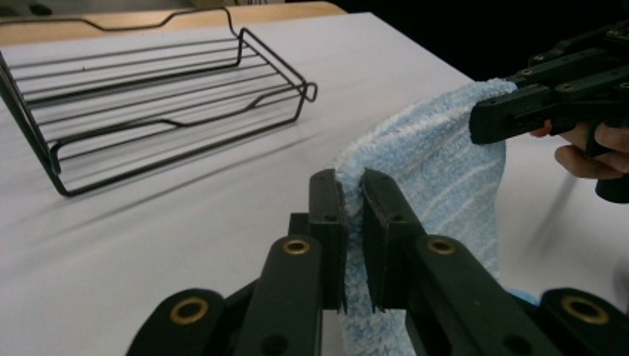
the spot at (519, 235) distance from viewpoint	289 mm
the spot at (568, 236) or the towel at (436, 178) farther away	the spot at (568, 236)
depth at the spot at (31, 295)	168 mm
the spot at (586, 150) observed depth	187 mm
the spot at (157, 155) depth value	251 mm
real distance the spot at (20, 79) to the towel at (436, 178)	335 mm
